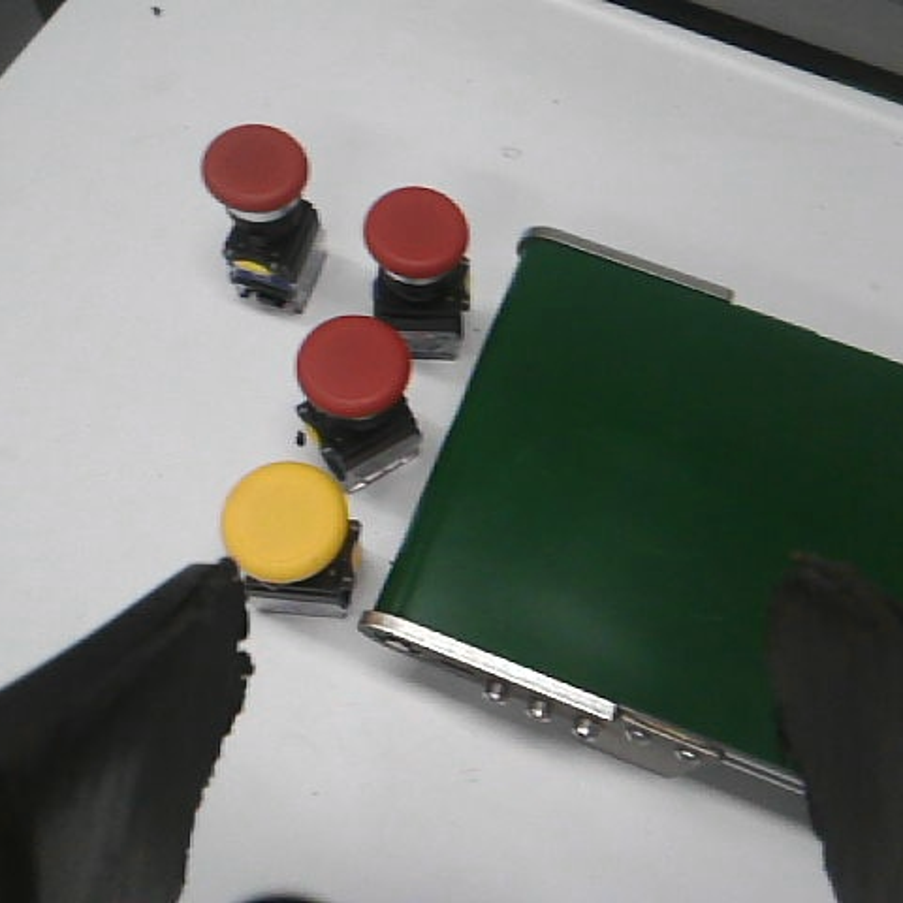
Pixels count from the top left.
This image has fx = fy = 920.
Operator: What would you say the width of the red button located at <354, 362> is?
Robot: Approx. 3.7 cm
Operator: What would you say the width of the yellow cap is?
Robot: Approx. 3.7 cm
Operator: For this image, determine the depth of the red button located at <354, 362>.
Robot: Approx. 30.5 cm
